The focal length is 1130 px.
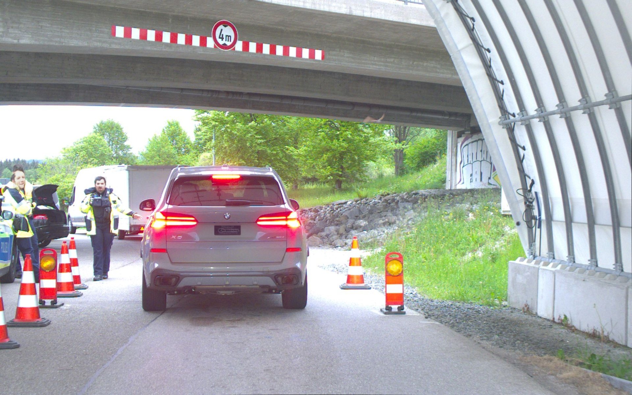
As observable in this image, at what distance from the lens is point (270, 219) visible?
1277 cm

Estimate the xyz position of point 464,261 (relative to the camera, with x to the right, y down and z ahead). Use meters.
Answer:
(2.61, 1.18, 19.57)

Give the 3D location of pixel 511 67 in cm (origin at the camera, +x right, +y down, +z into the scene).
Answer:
(249, -158, 1421)

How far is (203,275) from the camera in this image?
12.6 metres

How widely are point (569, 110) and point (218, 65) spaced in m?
21.6

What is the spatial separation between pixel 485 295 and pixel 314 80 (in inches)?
789

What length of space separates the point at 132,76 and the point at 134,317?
19.7 m

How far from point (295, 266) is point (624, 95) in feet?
13.4

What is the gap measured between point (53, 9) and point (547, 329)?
16177 millimetres

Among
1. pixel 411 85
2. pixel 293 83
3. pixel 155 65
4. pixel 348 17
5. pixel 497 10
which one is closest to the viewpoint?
pixel 497 10

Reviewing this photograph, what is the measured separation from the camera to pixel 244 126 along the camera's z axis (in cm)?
5449

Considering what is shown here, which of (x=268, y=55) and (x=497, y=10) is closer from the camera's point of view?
(x=497, y=10)

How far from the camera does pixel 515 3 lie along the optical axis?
42.3 ft

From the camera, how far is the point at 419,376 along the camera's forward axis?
8951mm

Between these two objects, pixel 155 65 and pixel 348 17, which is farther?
pixel 155 65

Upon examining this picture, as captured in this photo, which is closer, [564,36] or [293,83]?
[564,36]

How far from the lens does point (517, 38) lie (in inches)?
533

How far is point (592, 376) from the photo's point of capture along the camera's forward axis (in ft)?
29.9

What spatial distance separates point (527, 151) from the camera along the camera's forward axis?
14.6 m

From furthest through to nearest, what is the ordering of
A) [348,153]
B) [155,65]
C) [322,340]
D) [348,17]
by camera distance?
[348,153] > [155,65] > [348,17] > [322,340]

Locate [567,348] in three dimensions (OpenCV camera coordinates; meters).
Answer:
(2.46, 1.49, 10.95)

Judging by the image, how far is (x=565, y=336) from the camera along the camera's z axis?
1177 cm

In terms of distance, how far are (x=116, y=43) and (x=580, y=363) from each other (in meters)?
18.2
